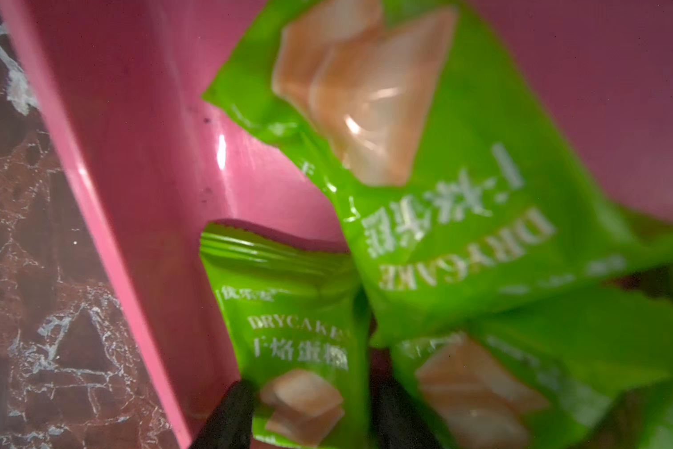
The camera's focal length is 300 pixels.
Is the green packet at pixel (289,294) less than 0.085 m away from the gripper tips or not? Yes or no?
Yes.

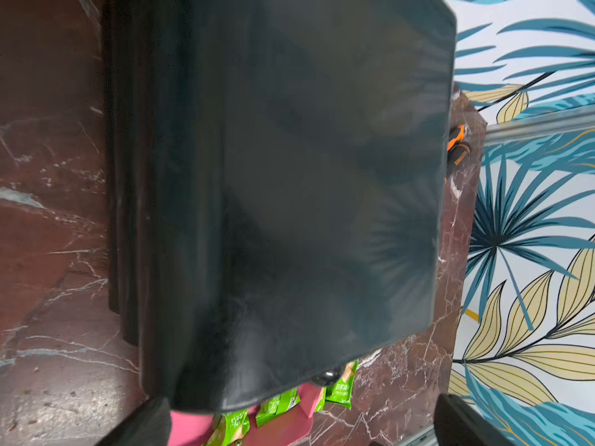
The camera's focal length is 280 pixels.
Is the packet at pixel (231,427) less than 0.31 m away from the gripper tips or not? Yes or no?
Yes.

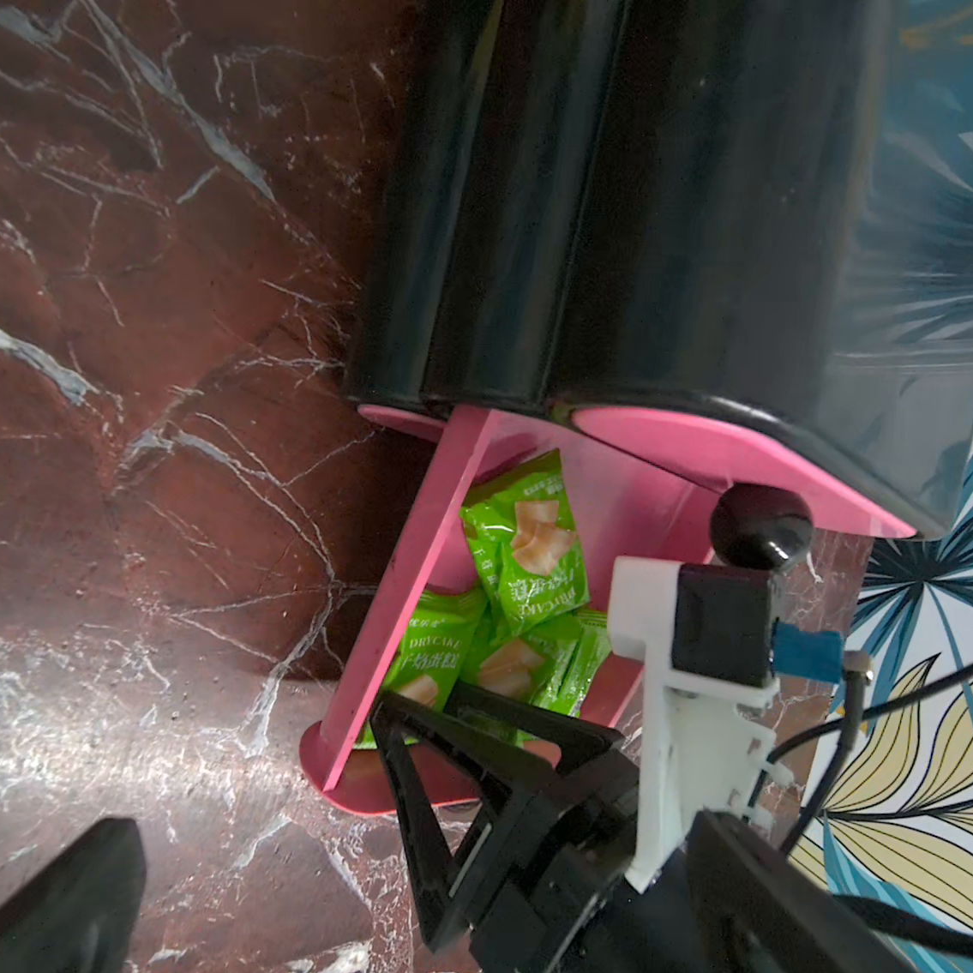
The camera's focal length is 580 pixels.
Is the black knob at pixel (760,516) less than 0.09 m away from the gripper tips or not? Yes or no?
No.

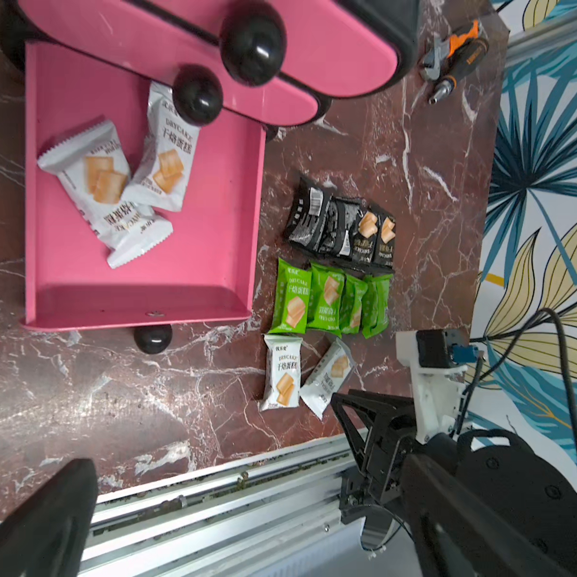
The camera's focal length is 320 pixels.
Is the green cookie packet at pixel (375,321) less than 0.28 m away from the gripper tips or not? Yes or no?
No.

